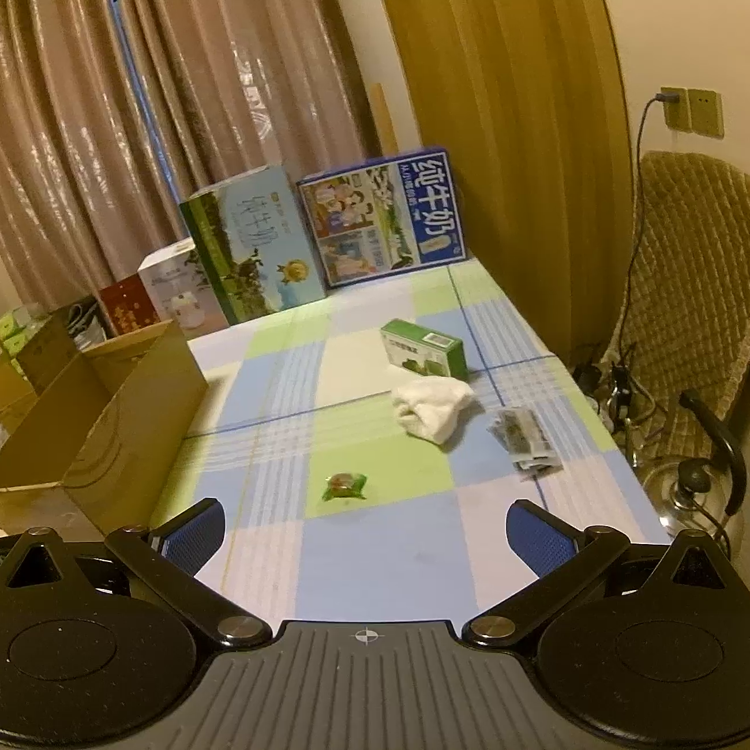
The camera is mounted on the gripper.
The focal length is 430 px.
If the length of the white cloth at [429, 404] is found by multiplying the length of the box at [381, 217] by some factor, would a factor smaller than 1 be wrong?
no
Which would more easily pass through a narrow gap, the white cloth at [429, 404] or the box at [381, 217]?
the white cloth
